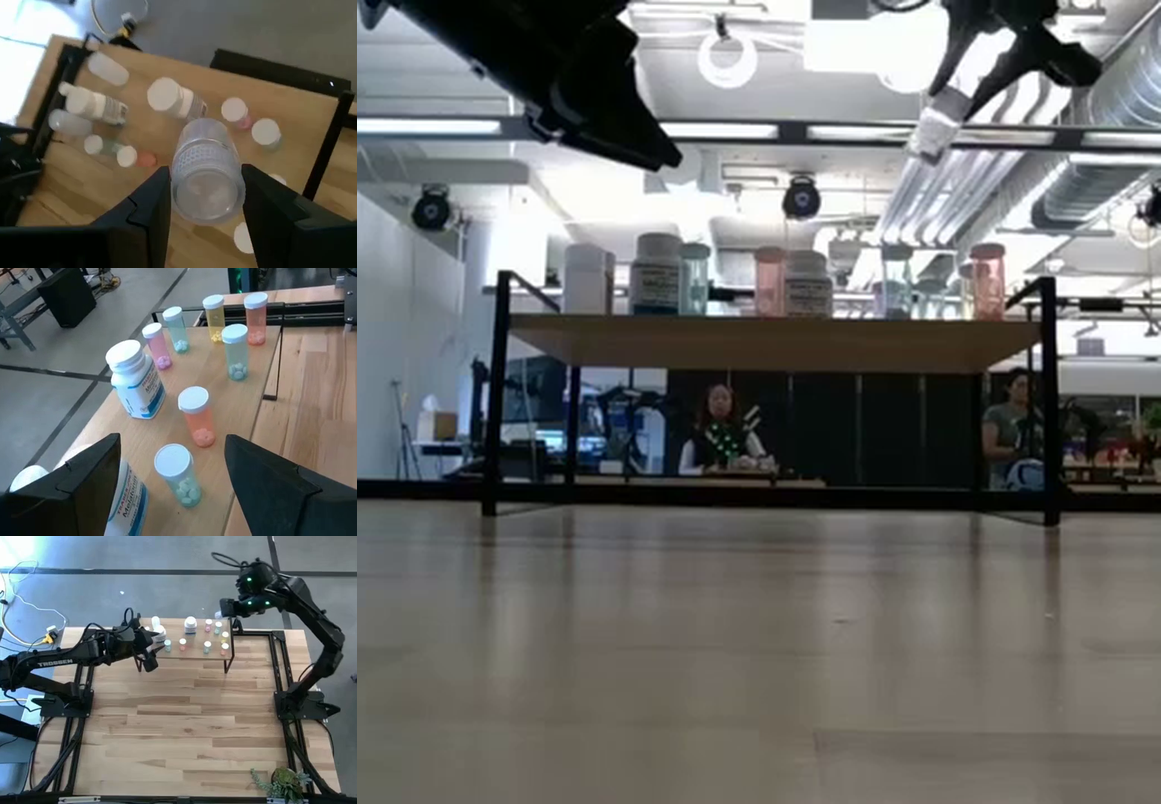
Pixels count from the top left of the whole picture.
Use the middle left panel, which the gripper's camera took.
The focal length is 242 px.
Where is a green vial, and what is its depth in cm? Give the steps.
Position in the image: (178, 477)
Edge pixels: (168, 484), (192, 466)
Apparent size = sqrt((192 - 168)^2 + (484 - 466)^2) = 30 px
Actual size ≈ 2.2 cm
Depth = focal length * actual size / apparent size = 242 * 2.2 / 30 = 17.7 cm
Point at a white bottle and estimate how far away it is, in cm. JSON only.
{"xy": [123, 500], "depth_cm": 17.3}
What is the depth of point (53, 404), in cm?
210.2
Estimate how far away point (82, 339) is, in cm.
280.3
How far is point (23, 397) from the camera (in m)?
2.33
